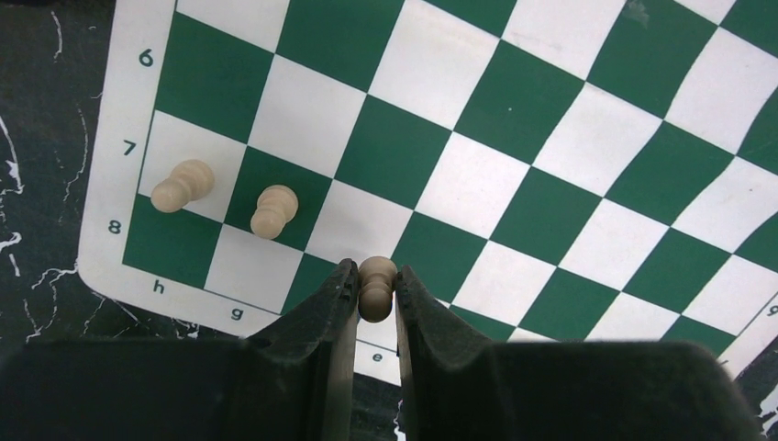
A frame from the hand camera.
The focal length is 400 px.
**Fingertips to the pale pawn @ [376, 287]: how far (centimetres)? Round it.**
2

